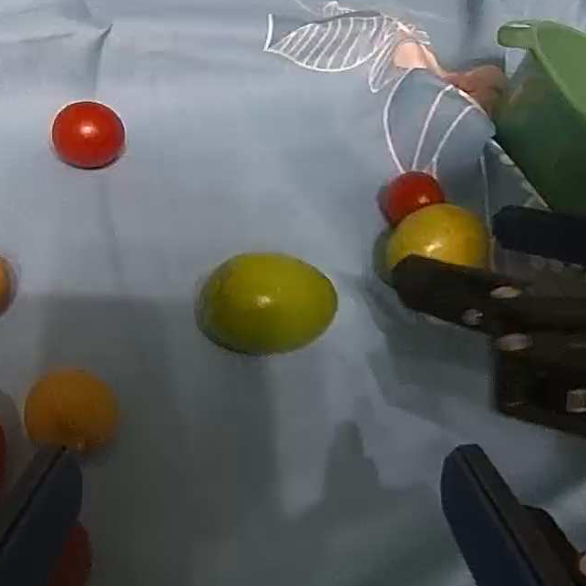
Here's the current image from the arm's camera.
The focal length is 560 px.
What is the real-world size of the green-yellow fruit at pixel (263, 304) at its longest? Roughly 4.5 cm.
Measure the green-yellow fruit at pixel (263, 304) to the green bowl at pixel (577, 119), straight line. Roughly 16.5 cm.
which one is more distant the green-yellow fruit at pixel (263, 304) or the green bowl at pixel (577, 119) The green bowl.
Can I get the width of the green-yellow fruit at pixel (263, 304)? Roughly 3.1 cm.
